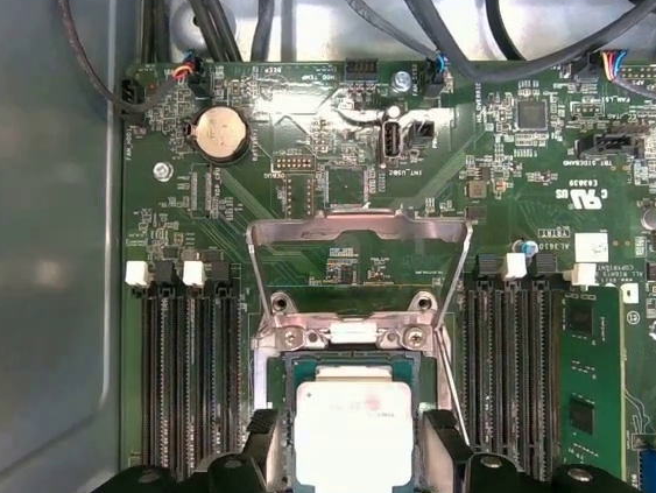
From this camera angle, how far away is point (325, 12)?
200 mm

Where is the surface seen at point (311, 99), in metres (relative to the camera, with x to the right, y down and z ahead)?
(-0.006, -0.058, 0.184)

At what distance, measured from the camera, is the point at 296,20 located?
200 mm

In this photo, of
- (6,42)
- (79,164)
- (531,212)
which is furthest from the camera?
(531,212)

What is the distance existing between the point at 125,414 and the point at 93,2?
6.00 inches

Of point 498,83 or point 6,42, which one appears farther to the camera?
point 498,83

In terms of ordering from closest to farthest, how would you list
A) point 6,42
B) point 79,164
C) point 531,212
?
1. point 6,42
2. point 79,164
3. point 531,212

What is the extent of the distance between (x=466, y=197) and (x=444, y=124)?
0.03 m

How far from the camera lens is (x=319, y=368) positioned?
0.565 ft

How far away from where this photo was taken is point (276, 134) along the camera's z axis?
0.600 feet

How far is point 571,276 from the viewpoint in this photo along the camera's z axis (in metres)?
0.16

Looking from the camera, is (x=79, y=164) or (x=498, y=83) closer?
(x=79, y=164)

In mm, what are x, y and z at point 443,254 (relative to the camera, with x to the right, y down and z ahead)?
(45, 3, 181)

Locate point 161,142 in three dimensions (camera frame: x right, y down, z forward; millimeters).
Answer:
(-66, -41, 183)

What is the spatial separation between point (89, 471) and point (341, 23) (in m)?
0.20

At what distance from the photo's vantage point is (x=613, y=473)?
0.15m

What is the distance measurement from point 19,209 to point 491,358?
6.48 inches

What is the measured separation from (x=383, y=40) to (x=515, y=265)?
110mm

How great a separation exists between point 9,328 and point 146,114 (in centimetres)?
9.8

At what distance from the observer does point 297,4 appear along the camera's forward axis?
0.20 m

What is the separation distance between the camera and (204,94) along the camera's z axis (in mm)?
182

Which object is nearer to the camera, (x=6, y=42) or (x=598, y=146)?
(x=6, y=42)

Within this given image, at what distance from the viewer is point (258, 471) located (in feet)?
0.34
